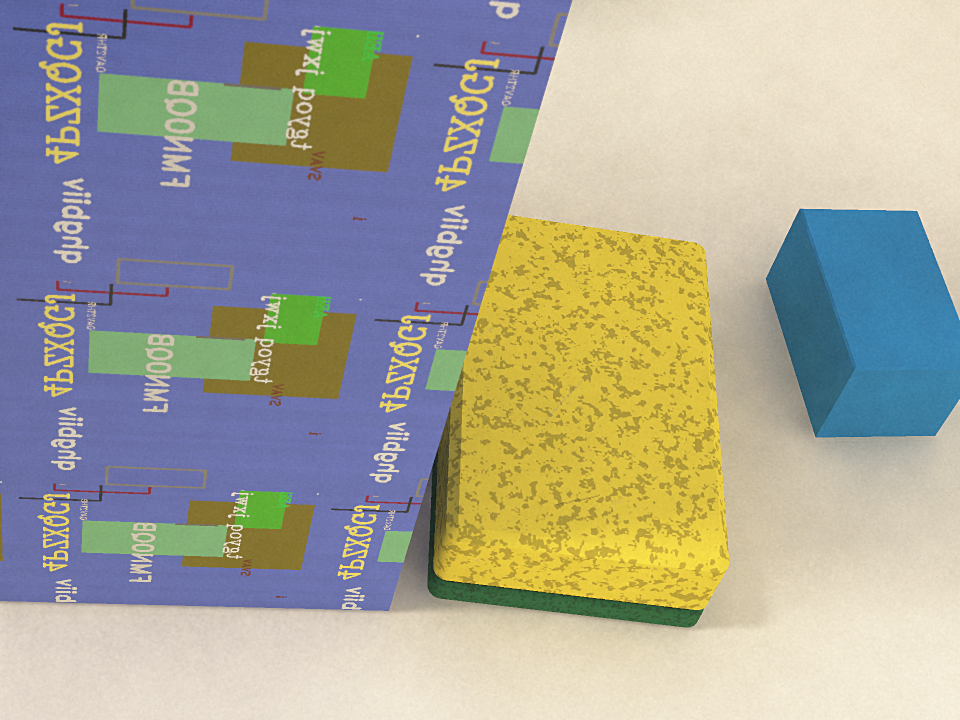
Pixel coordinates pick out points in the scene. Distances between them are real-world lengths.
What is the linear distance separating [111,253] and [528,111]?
0.213 feet

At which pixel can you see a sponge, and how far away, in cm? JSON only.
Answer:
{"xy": [584, 433], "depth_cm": 35.9}

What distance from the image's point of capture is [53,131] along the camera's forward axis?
24.3 centimetres

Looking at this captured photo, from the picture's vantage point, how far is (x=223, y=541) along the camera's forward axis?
1.076 ft

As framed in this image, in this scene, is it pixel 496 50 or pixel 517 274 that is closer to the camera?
pixel 496 50

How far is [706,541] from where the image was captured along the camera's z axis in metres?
0.35

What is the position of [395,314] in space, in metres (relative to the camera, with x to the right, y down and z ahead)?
(-0.013, -0.007, 0.280)

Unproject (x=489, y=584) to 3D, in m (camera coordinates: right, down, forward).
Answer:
(0.002, 0.044, 0.352)

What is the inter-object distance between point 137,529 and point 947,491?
0.593ft

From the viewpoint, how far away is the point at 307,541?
0.33m

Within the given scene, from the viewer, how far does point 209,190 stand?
25.5 centimetres

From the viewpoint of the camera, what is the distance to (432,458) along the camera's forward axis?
31.2cm

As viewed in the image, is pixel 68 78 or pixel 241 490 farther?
pixel 241 490

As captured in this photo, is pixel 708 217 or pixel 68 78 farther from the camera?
pixel 708 217

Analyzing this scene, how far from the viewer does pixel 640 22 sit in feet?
1.56

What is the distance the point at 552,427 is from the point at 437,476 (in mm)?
26

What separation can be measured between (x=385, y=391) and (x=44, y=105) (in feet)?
0.26

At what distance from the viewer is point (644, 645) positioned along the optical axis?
36.0 centimetres
